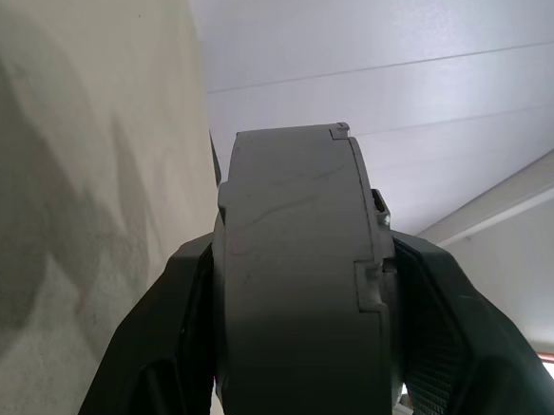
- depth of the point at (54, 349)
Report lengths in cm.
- approx. 11.4cm
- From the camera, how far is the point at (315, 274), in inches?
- approx. 2.7in
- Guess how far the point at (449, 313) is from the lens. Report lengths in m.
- approx. 0.062m
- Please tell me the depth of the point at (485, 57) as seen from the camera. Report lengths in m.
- approx. 0.905m
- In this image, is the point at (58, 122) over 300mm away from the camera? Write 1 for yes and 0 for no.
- 0
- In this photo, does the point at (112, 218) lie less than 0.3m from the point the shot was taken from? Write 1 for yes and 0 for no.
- 1
